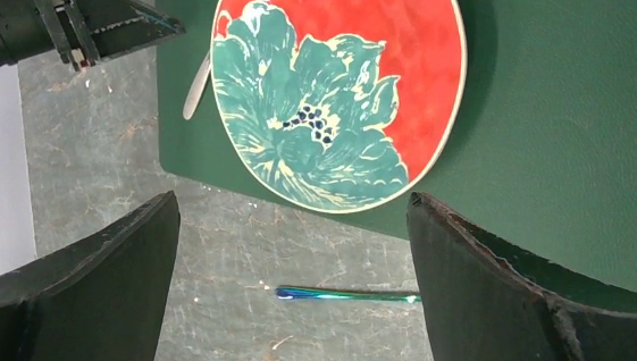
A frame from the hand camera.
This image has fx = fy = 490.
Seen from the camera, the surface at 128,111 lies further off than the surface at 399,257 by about 6 in.
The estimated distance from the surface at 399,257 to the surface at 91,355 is 12 in.
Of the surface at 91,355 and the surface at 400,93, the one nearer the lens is the surface at 91,355.
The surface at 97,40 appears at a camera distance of 15 in.
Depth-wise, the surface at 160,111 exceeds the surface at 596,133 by 9 in.
